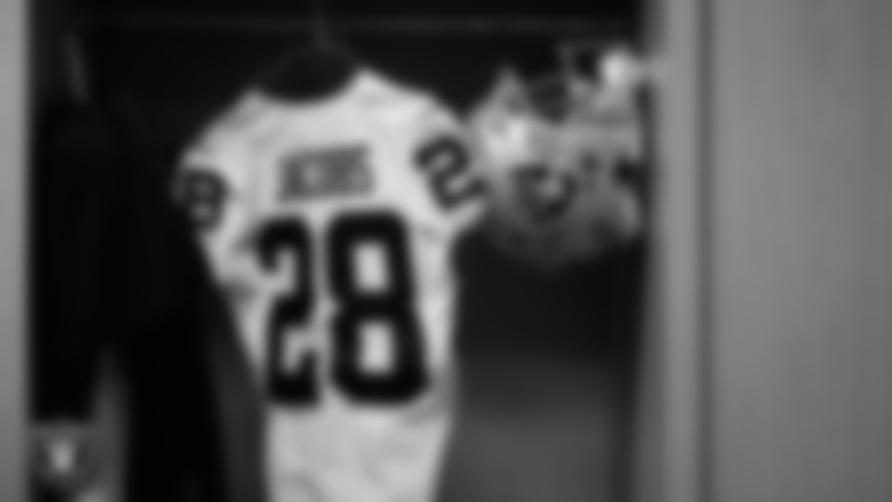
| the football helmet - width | 0.23 meters. |
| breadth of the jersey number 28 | 0.25 meters. |
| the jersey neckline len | 0.19 meters. |
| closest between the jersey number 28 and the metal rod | The jersey number 28. |
